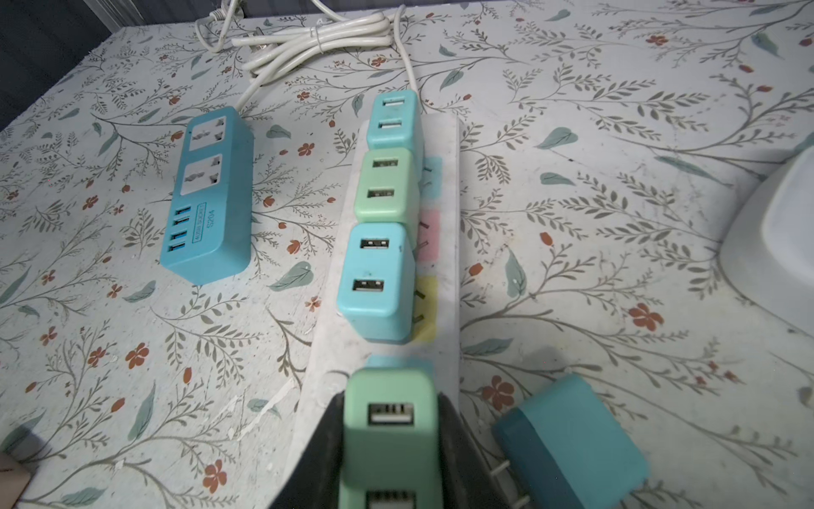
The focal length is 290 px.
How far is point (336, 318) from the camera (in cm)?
15.8
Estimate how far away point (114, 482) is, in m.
0.168
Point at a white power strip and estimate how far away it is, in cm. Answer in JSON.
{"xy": [445, 264], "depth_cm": 16.0}
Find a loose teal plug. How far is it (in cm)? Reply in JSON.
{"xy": [572, 444], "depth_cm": 11.7}
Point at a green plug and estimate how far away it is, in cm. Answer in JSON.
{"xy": [390, 436], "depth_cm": 7.5}
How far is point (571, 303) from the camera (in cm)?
16.8
